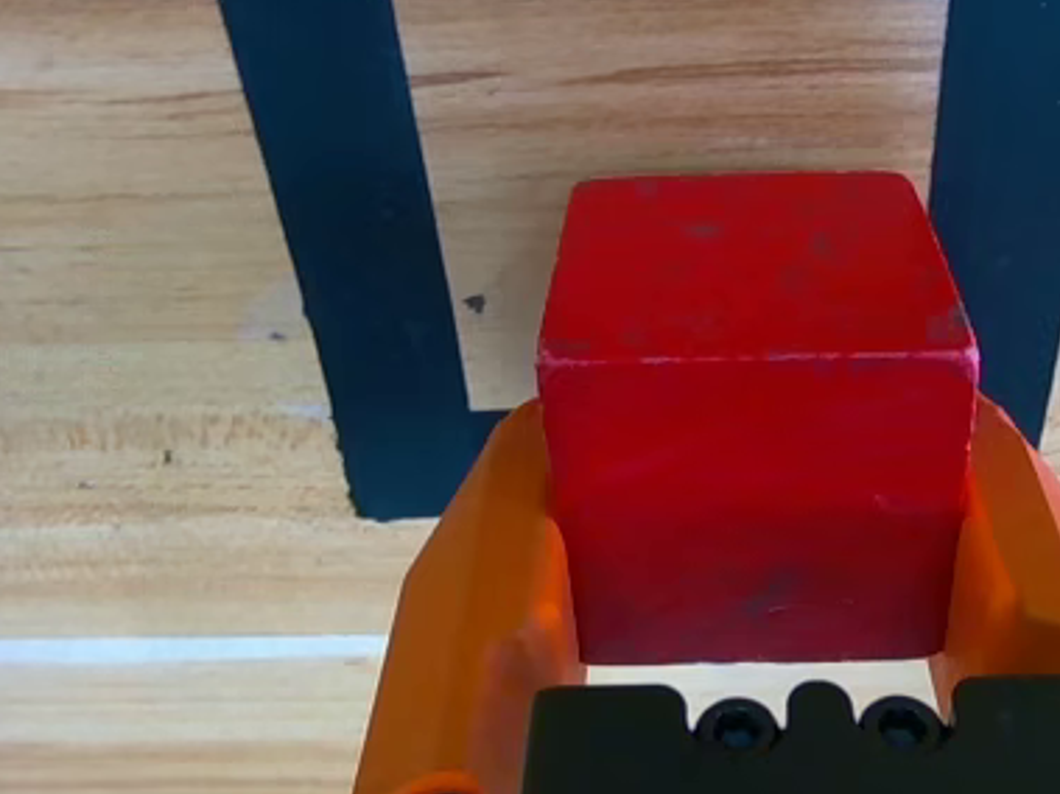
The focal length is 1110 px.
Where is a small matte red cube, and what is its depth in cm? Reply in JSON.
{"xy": [756, 353], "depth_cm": 9.8}
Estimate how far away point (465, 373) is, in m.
0.153
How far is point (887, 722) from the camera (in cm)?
8.1
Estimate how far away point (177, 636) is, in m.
0.186
